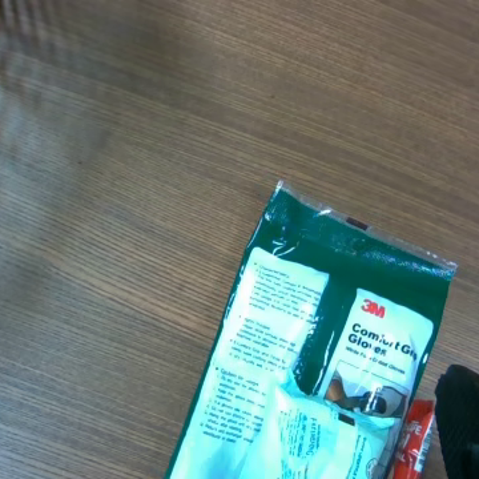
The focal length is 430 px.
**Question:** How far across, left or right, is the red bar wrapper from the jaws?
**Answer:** right 4.5 inches

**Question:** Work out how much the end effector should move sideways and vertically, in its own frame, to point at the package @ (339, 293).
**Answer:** right 3.1 inches and down 3.0 inches

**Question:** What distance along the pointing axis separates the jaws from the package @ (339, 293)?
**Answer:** ~6.3 inches

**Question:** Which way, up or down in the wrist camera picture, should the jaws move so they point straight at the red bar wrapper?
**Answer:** down

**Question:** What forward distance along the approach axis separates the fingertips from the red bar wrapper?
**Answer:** ~3.9 inches

